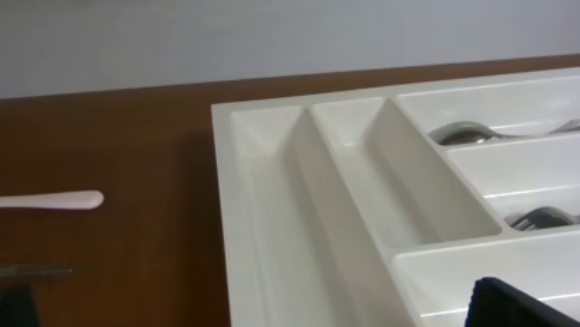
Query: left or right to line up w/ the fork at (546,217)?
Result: That's right.
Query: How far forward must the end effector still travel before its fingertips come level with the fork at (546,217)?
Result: Close to 21.1 centimetres.
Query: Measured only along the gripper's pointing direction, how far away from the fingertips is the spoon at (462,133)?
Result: I'd say 33.6 centimetres.
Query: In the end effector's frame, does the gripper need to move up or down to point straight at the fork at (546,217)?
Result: In gripper coordinates, pointing straight at the fork at (546,217) requires the gripper to move down.
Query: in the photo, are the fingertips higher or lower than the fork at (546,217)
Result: In the photo, the fingertips appear lower than the fork at (546,217).
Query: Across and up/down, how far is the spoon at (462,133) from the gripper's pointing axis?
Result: The gripper should go 20.3 centimetres right and 11.6 centimetres down.
